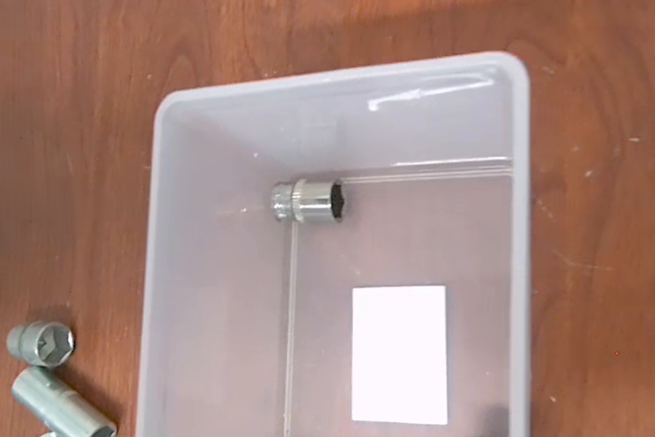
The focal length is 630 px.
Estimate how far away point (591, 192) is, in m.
0.212
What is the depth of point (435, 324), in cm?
22.3
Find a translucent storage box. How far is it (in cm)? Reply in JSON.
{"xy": [334, 348], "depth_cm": 23.6}
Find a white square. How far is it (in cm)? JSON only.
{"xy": [396, 321], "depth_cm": 22.8}
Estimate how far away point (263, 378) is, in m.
0.231
